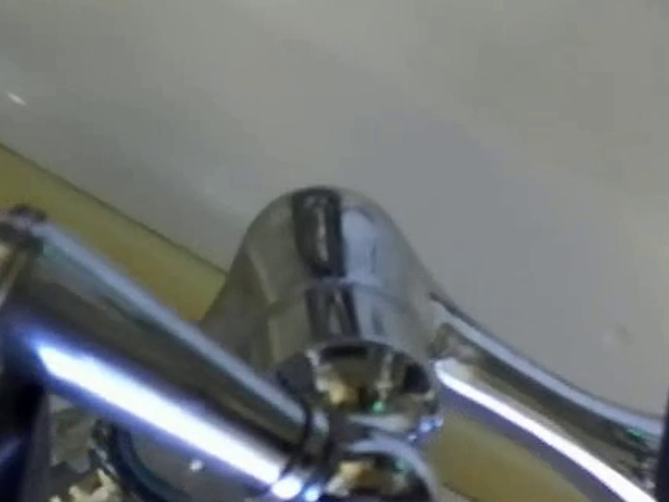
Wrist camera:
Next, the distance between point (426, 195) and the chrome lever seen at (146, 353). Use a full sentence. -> Point (426, 195) and the chrome lever seen at (146, 353) are 14.1 inches apart.
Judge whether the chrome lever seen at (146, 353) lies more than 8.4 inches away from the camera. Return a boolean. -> False
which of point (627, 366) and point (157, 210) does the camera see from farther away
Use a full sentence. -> Between point (157, 210) and point (627, 366), the one that lies farther from the camera is point (627, 366).
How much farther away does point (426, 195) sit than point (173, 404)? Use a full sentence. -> Relative to point (173, 404), point (426, 195) is further back by 13.7 inches.
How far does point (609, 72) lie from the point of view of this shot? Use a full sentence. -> Point (609, 72) sits 20.4 inches from the camera.
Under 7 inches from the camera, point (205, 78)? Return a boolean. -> False
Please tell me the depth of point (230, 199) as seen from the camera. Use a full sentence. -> Judging by eye, point (230, 199) is 15.1 inches from the camera.
